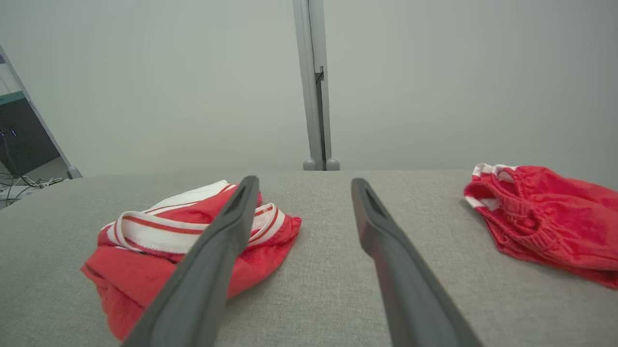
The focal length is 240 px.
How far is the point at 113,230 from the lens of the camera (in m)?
0.155

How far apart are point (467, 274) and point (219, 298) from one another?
22.9 centimetres

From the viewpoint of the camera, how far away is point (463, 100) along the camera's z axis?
55.0 cm

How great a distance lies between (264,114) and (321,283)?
0.531m

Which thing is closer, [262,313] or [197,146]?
[262,313]

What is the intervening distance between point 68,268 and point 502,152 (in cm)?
86.2

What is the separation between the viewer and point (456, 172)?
0.377m

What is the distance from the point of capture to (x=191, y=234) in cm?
17.0

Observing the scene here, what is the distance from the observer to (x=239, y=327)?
187 mm

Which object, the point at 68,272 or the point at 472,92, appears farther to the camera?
the point at 472,92

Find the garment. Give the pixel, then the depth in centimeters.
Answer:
(130,270), 14.5 centimeters

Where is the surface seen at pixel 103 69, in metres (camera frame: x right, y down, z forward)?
(-0.598, -0.299, 0.667)

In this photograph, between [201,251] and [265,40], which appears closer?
[201,251]

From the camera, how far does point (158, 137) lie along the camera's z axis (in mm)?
756

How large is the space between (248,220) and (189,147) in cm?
76.4

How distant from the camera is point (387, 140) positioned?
631mm

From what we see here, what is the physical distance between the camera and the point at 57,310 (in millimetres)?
214

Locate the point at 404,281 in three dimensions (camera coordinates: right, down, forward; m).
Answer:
(0.027, 0.030, 0.064)
